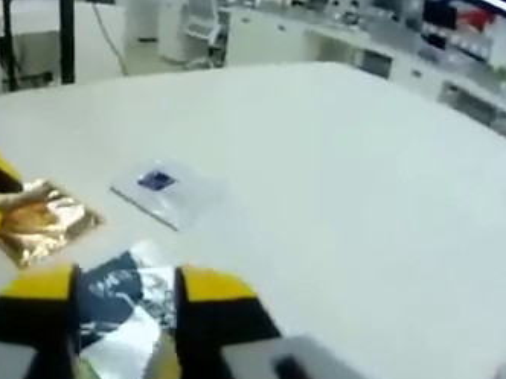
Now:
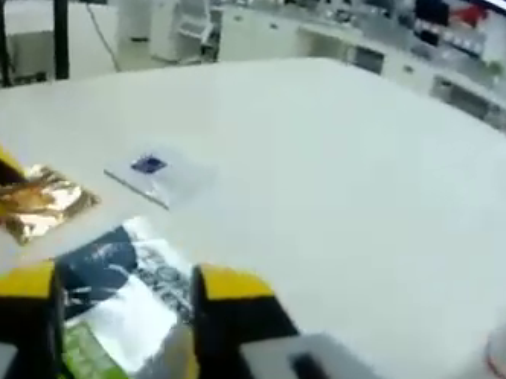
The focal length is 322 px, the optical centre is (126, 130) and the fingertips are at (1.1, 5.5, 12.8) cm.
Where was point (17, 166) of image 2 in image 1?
[17, 176]
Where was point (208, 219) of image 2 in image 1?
[218, 242]
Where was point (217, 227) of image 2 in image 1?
[227, 251]
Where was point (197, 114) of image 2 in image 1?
[205, 124]
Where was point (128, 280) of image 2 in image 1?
[134, 312]
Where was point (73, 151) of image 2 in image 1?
[76, 164]
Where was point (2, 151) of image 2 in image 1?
[1, 160]
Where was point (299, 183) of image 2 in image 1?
[311, 200]
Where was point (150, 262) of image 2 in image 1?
[156, 292]
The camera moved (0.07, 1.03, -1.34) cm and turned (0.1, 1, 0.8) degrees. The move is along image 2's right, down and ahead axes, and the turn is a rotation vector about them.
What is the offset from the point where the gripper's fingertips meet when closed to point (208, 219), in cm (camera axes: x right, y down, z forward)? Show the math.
Match in image 1: (218, 242)
Lens distortion: too large to triangulate
Depth by eye ≈ 19.1 cm
Right of the camera ≈ 5.1 cm
Down from the camera ≈ 5.6 cm
From the fingertips = (right, down, depth) - fingertips = (5.1, 5.6, 19.1) - (1.1, 5.5, 12.8) = (4.0, 0.1, 6.3) cm
Between the fingers? no
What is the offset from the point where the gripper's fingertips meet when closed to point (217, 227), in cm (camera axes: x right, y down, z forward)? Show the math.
Match in image 1: (227, 251)
Lens distortion: too large to triangulate
Depth by eye ≈ 18.5 cm
Right of the camera ≈ 5.6 cm
Down from the camera ≈ 6.0 cm
From the fingertips = (right, down, depth) - fingertips = (5.6, 6.0, 18.5) - (1.1, 5.5, 12.8) = (4.5, 0.5, 5.7) cm
Between the fingers? no
